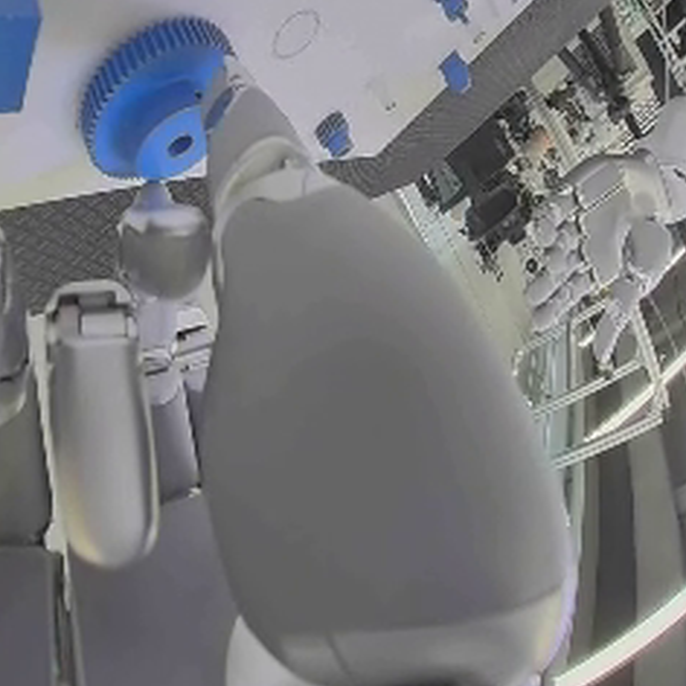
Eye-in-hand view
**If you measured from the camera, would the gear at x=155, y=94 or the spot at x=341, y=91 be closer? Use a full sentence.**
Between the gear at x=155, y=94 and the spot at x=341, y=91, the one that comes first in depth is the gear at x=155, y=94.

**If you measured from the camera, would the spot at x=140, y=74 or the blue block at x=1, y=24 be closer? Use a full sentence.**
Between the spot at x=140, y=74 and the blue block at x=1, y=24, the one that comes first in depth is the blue block at x=1, y=24.

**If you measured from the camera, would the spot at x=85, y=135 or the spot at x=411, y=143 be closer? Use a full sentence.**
Between the spot at x=85, y=135 and the spot at x=411, y=143, the one that comes first in depth is the spot at x=85, y=135.

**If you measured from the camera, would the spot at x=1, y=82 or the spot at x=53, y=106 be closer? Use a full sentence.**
Between the spot at x=1, y=82 and the spot at x=53, y=106, the one that comes first in depth is the spot at x=1, y=82.

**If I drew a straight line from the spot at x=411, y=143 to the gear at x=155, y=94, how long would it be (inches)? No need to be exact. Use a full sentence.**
In the real scene, the spot at x=411, y=143 and the gear at x=155, y=94 are separated by 16 inches, point to point.

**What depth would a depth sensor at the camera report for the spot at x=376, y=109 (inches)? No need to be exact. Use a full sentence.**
The estimated depth of the spot at x=376, y=109 from the camera is 11 inches.

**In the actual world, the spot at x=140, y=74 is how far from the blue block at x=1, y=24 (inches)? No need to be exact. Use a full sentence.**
The segment joining the spot at x=140, y=74 and the blue block at x=1, y=24 has a length of 2 inches.

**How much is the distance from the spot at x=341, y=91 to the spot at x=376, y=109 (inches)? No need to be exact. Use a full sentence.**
The Euclidean distance from the spot at x=341, y=91 to the spot at x=376, y=109 measures 3 inches.

